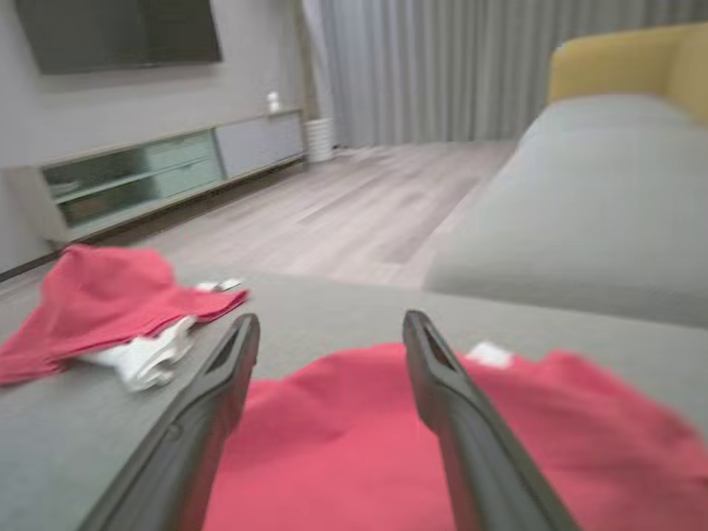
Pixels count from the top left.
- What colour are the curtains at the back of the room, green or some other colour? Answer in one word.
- Grey
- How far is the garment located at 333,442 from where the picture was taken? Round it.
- Approximately 0.2m
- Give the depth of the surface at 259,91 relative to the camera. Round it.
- Approximately 3.0m
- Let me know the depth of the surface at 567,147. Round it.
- Approximately 1.0m
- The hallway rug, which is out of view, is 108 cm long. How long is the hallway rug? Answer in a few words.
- 108 cm long
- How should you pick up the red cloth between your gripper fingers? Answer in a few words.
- Pinch a fold and lift gently.
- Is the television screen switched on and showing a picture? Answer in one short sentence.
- No, the screen is dark.
